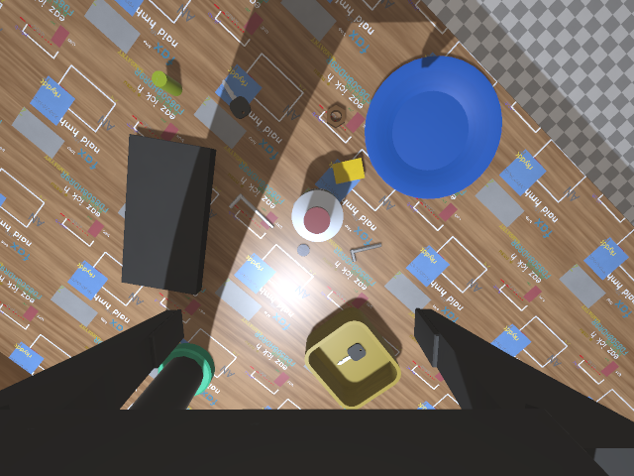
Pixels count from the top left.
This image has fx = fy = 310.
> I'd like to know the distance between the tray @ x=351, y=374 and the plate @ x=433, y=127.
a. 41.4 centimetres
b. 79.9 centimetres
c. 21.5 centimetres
a
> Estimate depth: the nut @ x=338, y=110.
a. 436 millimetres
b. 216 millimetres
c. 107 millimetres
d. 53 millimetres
a
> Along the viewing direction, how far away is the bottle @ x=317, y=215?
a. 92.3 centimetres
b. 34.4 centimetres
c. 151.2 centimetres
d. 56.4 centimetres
b
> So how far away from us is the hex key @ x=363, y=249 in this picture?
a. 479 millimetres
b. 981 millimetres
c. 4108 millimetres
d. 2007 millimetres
a
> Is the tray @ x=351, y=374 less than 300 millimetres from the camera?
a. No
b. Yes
a
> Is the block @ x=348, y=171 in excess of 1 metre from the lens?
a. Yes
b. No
b
